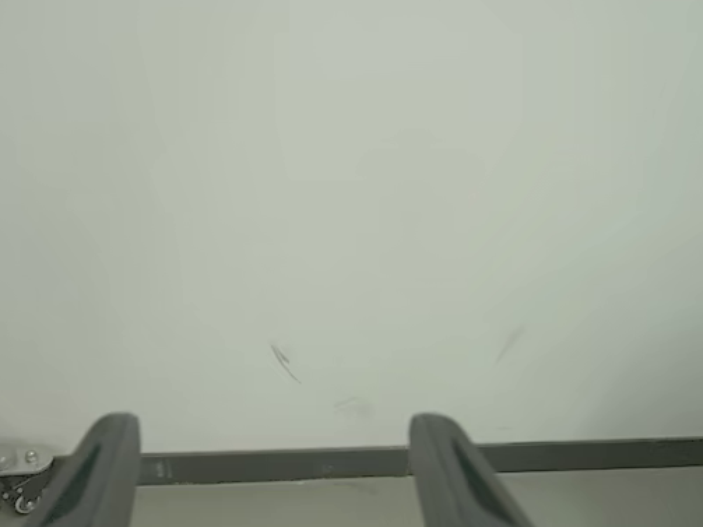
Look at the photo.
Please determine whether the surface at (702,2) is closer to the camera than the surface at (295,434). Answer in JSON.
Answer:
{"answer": true}
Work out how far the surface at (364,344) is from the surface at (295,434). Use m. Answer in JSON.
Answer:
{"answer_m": 0.151}
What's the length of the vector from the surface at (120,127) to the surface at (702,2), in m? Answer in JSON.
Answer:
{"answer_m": 0.574}
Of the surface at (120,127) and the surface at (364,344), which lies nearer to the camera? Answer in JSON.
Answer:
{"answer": "surface at (120,127)"}
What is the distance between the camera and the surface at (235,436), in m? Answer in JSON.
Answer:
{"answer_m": 0.835}
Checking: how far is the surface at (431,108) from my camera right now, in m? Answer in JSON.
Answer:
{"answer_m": 0.727}
